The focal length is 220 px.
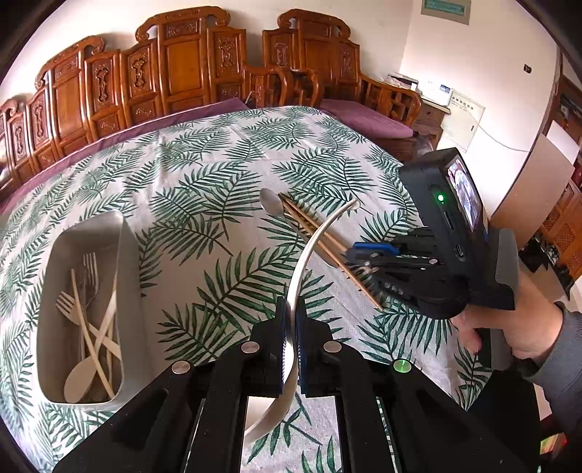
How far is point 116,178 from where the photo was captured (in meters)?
0.327

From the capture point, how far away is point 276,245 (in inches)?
10.17

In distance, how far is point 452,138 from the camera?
120.9cm

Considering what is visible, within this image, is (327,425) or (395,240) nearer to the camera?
(327,425)

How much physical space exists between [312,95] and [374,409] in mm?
909

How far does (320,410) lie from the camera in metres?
0.149

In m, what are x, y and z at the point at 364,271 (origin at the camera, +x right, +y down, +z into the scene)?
(0.084, 0.027, 0.245)

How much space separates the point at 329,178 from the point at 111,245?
0.347m

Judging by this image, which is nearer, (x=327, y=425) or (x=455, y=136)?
(x=327, y=425)

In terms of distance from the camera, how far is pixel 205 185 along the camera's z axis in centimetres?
32.0

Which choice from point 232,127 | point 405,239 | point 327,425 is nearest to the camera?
point 327,425

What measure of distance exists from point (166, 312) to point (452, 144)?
190.7 cm

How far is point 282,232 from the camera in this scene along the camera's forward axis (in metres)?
0.273

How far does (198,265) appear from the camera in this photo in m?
0.230

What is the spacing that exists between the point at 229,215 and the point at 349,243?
0.518ft

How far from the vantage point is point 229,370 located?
0.204 feet

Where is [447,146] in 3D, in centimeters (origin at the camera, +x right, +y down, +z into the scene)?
(120.9, -78.2, 128.5)
